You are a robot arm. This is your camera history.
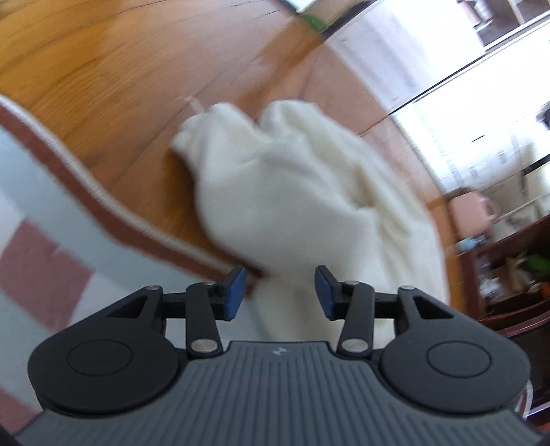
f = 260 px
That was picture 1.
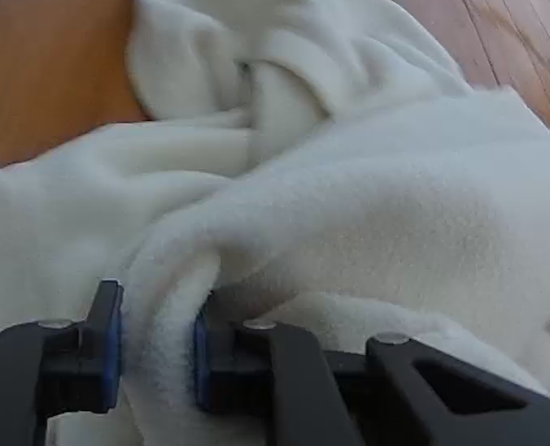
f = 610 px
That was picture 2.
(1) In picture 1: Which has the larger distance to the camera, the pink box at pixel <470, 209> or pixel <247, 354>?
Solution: I'd go with the pink box at pixel <470, 209>.
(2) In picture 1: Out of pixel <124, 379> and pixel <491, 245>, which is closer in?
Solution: The nearer one is pixel <124, 379>.
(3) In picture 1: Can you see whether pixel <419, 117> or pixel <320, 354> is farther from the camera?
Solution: Farther: pixel <419, 117>
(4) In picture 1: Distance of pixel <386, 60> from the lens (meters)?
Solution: 0.815 m from the camera.
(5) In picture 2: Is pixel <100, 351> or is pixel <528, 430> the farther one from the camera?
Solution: Pixel <100, 351>.
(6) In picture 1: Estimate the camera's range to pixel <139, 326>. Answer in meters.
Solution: Around 0.066 m.
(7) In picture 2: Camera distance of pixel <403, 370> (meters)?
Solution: Roughly 0.090 m.
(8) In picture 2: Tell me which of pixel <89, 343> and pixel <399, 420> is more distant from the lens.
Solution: Pixel <89, 343>, I'd say.
